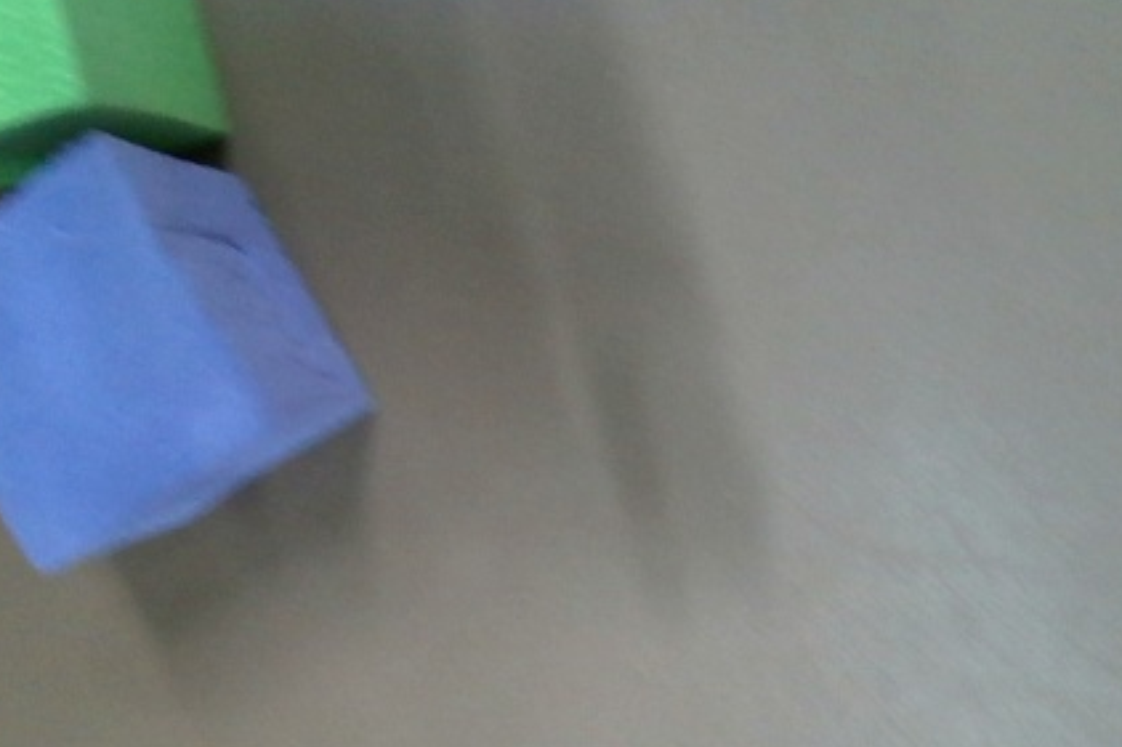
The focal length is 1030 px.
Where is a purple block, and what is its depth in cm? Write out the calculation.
Location: (115, 338)
Edges: (19, 191), (210, 507)
Span in the image = sqrt((210 - 19)^2 + (507 - 191)^2) = 369 px
Physical span: about 6.8 cm
Distance from the camera = focal length * physical span / span in the image = 1030 * 6.8 / 369 = 19.0 cm
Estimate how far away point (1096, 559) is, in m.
0.237
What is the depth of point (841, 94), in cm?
22.4
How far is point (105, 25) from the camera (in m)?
0.194
